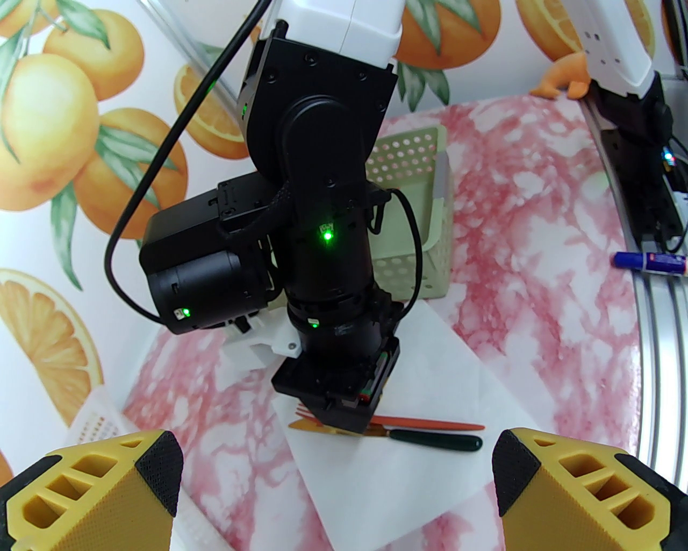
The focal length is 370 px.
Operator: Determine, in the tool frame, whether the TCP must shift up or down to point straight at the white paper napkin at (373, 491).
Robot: Down.
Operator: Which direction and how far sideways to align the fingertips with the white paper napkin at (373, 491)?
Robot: Right: 4.2 cm.
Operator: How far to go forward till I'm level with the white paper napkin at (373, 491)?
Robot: 9.4 cm.
